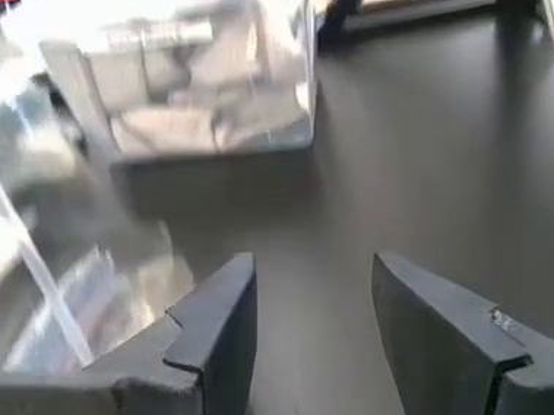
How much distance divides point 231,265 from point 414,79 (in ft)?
1.41

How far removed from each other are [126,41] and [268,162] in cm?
15.1

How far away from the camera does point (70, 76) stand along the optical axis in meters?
0.39

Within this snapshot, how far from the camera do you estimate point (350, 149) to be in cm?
41.1

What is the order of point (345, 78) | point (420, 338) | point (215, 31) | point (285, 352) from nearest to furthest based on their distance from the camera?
point (420, 338)
point (285, 352)
point (215, 31)
point (345, 78)

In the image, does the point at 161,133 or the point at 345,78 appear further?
the point at 345,78

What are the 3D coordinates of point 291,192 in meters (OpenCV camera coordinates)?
(0.012, -0.012, 0.384)

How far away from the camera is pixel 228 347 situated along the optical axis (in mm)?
70

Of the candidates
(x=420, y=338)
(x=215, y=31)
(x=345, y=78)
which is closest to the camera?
(x=420, y=338)

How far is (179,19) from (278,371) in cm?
25.3

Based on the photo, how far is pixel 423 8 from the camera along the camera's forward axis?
57.4cm

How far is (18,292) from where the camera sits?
14.9cm

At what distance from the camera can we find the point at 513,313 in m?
0.27

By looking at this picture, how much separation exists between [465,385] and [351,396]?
0.20 metres

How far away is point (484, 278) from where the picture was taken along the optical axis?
0.955ft

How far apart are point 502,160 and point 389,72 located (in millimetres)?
176

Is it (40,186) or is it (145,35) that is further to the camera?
(145,35)

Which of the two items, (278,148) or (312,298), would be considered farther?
(278,148)

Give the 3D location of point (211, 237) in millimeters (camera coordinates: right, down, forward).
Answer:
(-50, 23, 362)

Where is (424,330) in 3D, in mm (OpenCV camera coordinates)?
(25, 21, 80)

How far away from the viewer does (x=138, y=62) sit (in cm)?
36.8

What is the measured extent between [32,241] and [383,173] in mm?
286

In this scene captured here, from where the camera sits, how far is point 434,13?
1.860 ft
